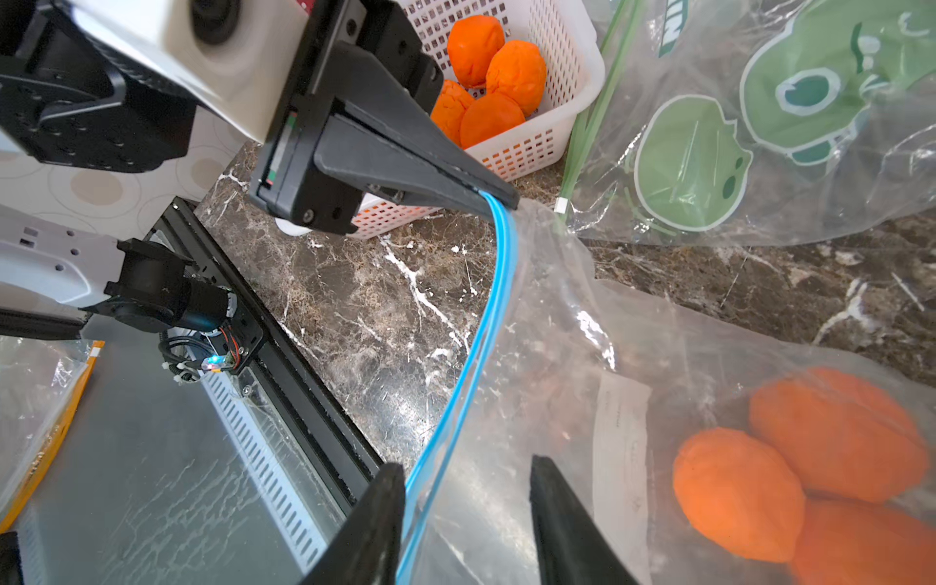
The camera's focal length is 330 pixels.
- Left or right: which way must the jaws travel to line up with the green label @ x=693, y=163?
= right
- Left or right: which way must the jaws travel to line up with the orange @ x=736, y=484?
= right
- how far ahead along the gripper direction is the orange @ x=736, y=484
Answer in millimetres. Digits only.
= 72
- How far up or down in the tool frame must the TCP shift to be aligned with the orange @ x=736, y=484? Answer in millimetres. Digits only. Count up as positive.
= -107
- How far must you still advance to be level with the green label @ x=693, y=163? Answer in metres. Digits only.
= 0.236
